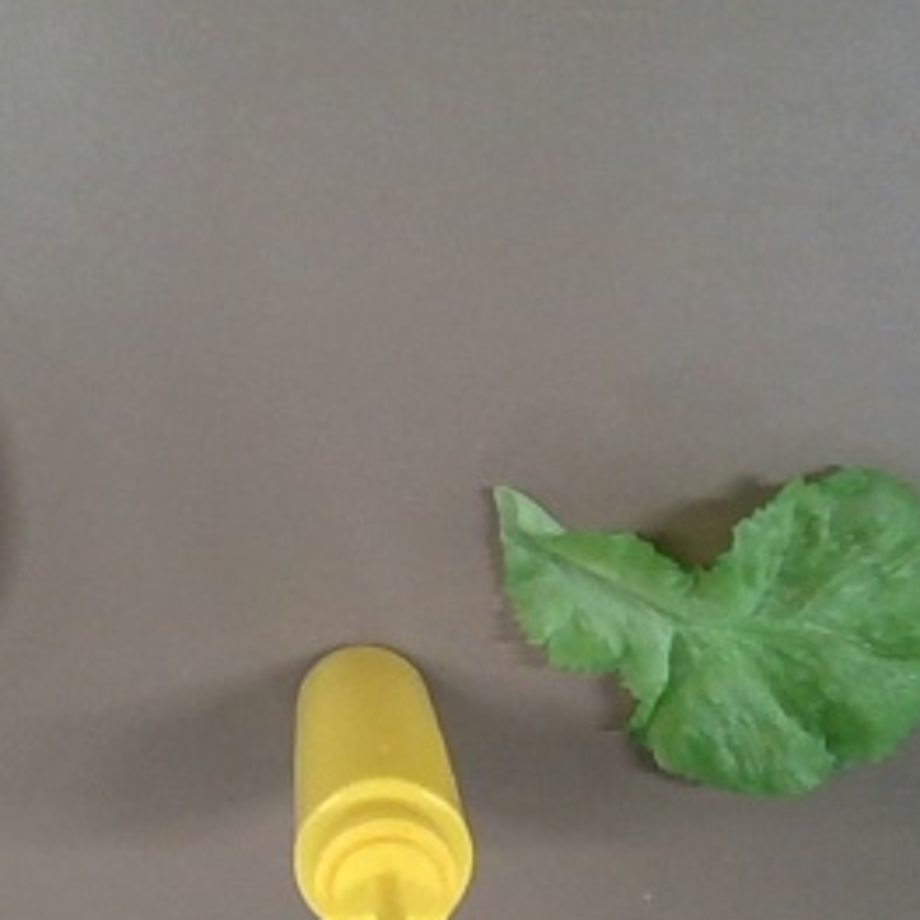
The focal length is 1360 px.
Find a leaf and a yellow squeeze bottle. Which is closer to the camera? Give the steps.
Leaf: pixel (781, 666), depth: about 47.6 cm
Yellow squeeze bottle: pixel (386, 844), depth: about 34.7 cm
Compare the depths: 34.7 < 47.6
Closer to the camera: yellow squeeze bottle
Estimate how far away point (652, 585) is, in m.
0.461
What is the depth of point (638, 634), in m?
0.472
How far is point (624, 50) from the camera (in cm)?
42.7
